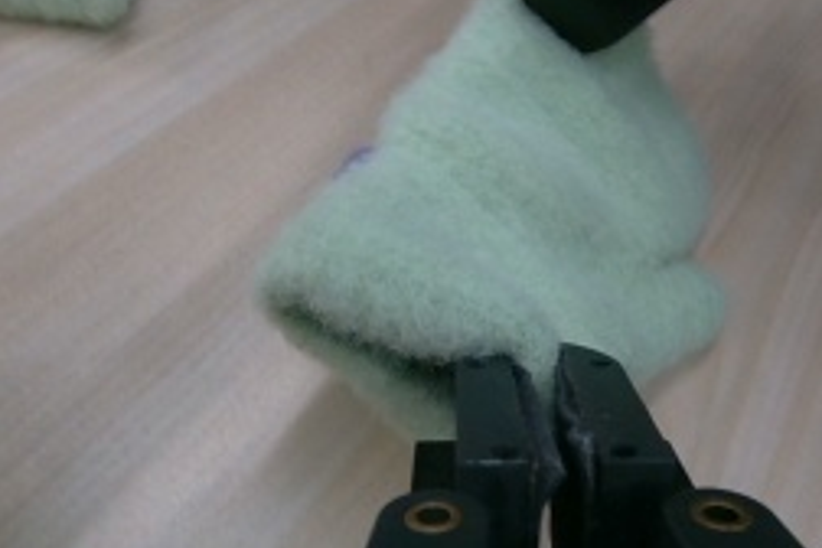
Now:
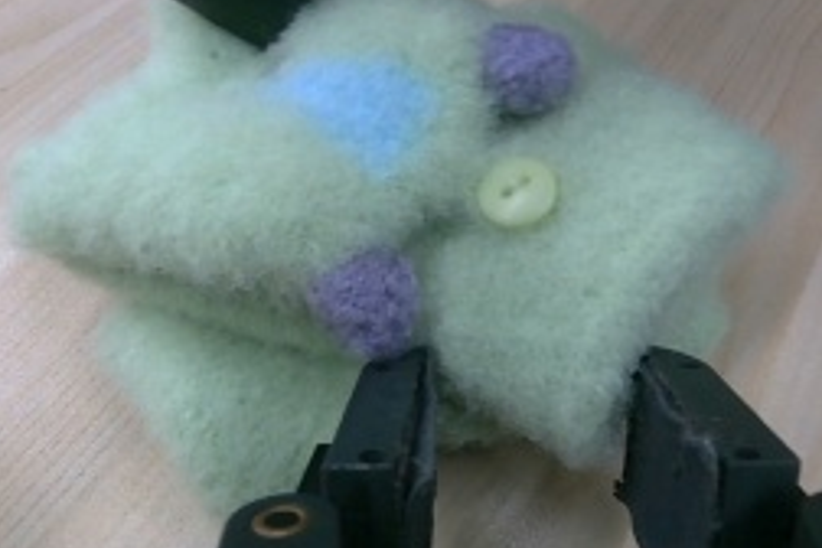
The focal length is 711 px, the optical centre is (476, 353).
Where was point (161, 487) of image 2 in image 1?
[247, 444]
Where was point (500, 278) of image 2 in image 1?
[592, 314]
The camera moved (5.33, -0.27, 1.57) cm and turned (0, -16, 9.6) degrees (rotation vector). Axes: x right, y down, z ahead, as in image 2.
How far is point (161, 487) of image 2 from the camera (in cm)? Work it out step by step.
Same point in image 1: (247, 444)
Lens distortion: small
With the camera's turn undone = (247, 444) rotated by (0, 16, -9.6) degrees = (469, 459)
Disparity in x = 469 - 161 = 308 px
Pixels from centre = 469 - 476 = -7 px
Depth = (focal length * move right - pixels from centre * move ahead) / disparity = (711 * 5.33 - (-7) * 1.57) / 308 = (3789.63 - (-10.99)) / 308 = 3800.62 / 308 = 12.3 cm
